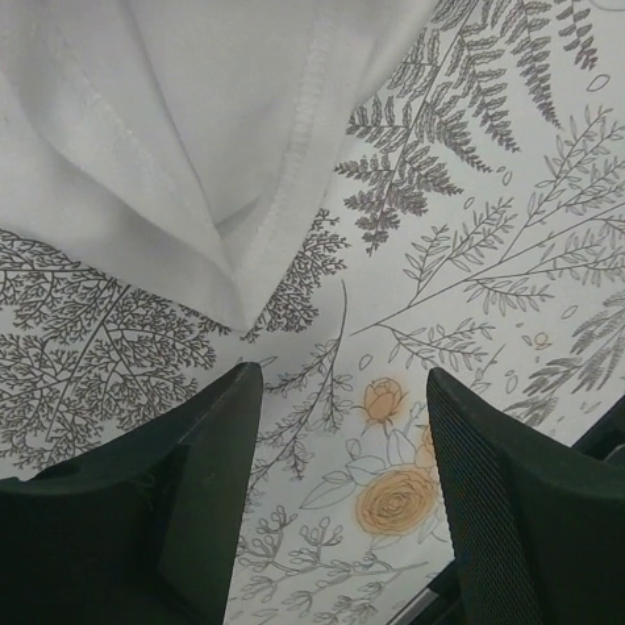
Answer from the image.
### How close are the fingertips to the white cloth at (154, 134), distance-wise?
About 3.1in

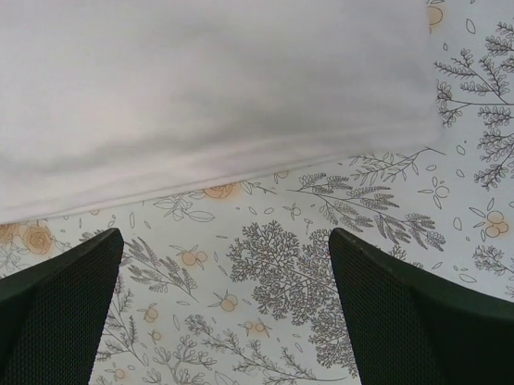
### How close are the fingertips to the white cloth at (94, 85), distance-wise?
About 7.8in

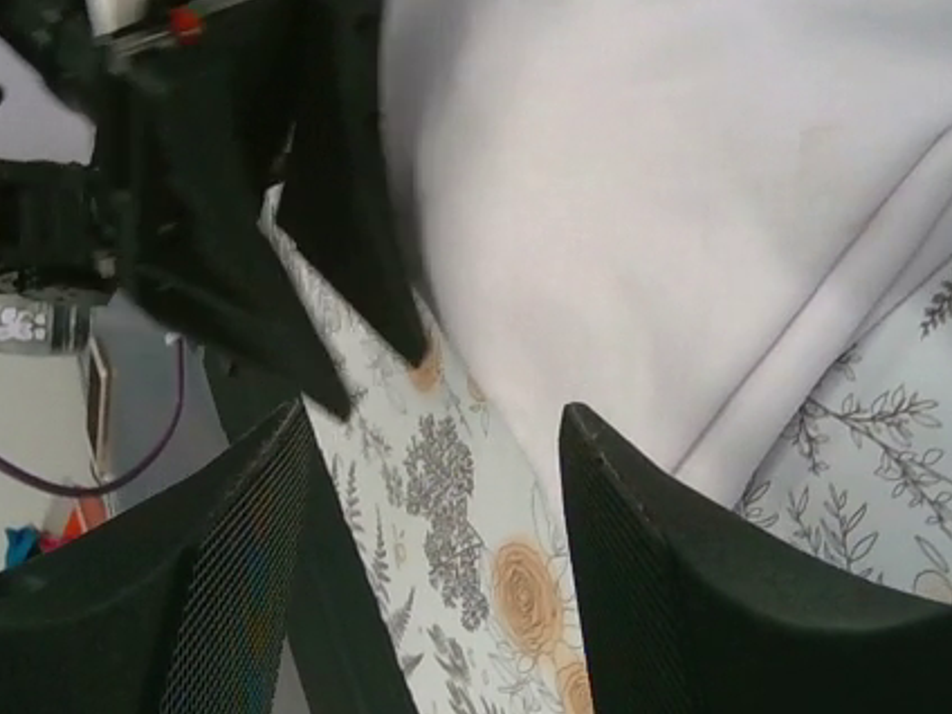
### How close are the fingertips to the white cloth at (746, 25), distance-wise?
About 5.5in

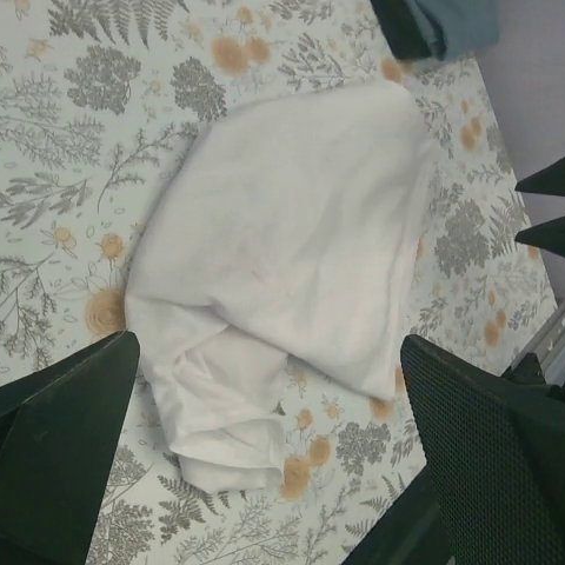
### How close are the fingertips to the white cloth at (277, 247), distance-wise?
About 12.5in

